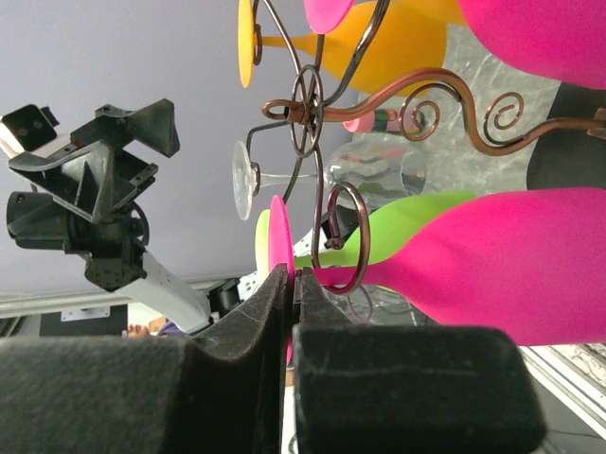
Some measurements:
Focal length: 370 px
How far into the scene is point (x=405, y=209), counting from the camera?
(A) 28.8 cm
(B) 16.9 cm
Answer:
(A)
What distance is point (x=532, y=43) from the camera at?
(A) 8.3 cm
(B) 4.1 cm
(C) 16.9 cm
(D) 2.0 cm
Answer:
(C)
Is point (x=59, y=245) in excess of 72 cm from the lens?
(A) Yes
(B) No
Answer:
(B)
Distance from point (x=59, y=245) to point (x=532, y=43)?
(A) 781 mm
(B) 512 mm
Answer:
(B)
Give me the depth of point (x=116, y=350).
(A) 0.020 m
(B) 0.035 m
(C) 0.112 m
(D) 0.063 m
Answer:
(B)
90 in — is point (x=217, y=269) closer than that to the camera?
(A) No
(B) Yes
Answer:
(B)
